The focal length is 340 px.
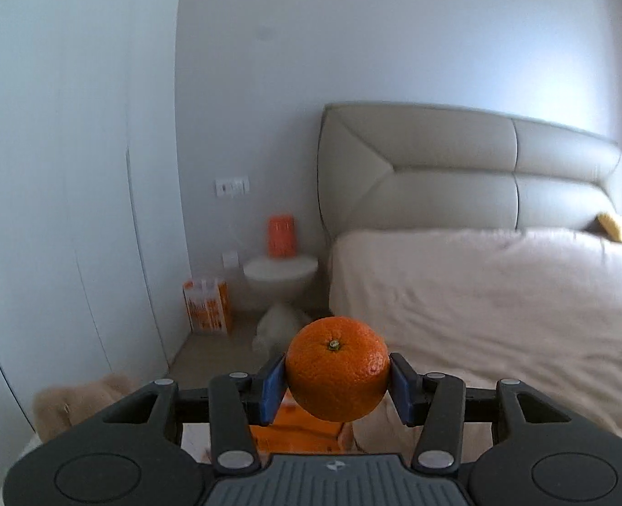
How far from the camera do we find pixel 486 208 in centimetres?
139.9

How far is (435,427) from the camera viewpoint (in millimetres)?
63

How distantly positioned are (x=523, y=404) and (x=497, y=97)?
1.77 m

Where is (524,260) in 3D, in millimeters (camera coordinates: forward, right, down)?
(1008, 731, 14)

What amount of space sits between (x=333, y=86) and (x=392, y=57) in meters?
0.32

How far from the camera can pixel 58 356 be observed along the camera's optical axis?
0.73 m

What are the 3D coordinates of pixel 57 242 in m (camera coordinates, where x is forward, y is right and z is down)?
(0.771, -0.722, -0.046)

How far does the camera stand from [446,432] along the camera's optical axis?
0.06 m

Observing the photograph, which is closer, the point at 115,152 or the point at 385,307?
the point at 385,307

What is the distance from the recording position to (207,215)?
5.523 feet

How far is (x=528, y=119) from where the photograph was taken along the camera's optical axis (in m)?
1.35

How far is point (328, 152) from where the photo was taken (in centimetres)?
141.6

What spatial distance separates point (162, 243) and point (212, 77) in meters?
0.84

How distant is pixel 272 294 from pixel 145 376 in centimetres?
65.7

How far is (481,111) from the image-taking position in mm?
1361

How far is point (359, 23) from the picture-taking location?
53.26 inches

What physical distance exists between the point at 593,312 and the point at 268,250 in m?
1.43

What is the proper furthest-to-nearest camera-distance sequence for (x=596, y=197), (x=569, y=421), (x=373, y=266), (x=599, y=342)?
1. (x=596, y=197)
2. (x=373, y=266)
3. (x=599, y=342)
4. (x=569, y=421)

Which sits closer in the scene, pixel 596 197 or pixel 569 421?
pixel 569 421

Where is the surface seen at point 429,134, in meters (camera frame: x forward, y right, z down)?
(1.355, 0.503, -0.521)

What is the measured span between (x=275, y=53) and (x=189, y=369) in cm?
152.1

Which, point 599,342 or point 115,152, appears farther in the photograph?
point 115,152

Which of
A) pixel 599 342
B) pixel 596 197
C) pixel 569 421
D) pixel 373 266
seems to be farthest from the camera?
pixel 596 197
